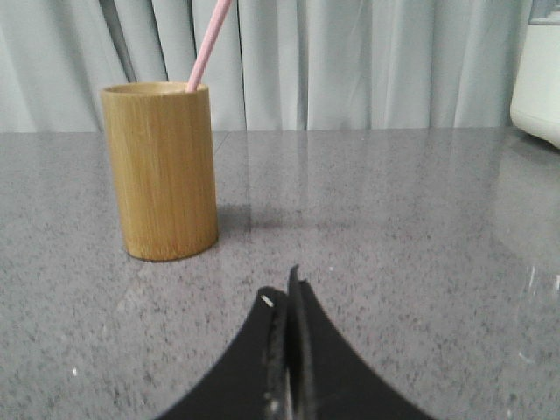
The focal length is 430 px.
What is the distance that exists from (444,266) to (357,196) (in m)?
0.155

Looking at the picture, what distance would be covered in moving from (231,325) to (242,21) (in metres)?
0.557

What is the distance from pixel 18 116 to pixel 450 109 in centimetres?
75.9

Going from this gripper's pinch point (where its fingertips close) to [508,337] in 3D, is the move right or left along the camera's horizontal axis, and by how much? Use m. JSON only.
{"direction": "right", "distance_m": 0.133}

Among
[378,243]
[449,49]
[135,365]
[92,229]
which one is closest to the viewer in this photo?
[135,365]

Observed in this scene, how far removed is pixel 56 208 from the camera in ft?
1.503

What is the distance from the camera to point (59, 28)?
0.707m

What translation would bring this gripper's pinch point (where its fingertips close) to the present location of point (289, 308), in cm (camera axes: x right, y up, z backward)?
(0.0, 0.7, 1.9)

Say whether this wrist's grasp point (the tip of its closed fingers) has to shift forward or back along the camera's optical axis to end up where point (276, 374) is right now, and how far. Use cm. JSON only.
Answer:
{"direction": "back", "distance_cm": 4.2}

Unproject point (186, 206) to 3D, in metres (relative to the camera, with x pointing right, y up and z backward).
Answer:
(-0.071, -0.005, -0.338)

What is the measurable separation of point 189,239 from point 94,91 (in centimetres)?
52.8

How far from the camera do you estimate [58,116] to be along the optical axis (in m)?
0.773

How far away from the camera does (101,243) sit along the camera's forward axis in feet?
1.245

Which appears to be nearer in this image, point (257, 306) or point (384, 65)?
point (257, 306)

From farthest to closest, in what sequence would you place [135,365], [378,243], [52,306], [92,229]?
1. [92,229]
2. [378,243]
3. [52,306]
4. [135,365]

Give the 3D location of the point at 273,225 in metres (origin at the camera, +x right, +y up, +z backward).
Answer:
(-0.004, -0.024, -0.406)

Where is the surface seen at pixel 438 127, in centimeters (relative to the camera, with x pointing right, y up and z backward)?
(28.2, 12.7, -75.7)

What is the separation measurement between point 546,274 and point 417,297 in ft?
0.344

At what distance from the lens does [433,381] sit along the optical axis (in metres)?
0.226

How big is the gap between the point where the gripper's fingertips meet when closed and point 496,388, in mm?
163

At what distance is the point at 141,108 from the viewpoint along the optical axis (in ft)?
0.992

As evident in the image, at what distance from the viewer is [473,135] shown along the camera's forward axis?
70.6cm

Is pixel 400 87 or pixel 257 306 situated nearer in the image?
pixel 257 306

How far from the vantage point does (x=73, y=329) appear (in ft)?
0.894

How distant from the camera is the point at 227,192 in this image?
0.488 meters

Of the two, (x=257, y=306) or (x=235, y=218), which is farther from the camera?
(x=235, y=218)

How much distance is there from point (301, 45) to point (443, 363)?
0.588 m
